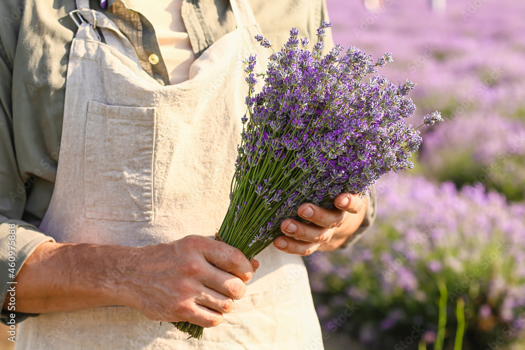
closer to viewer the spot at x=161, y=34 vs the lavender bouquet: the lavender bouquet
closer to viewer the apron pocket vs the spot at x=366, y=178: the spot at x=366, y=178
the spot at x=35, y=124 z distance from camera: 0.835 meters
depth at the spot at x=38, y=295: 0.818 meters
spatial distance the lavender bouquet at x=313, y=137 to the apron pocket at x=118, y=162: 0.271 meters
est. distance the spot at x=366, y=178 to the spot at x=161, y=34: 0.345 meters
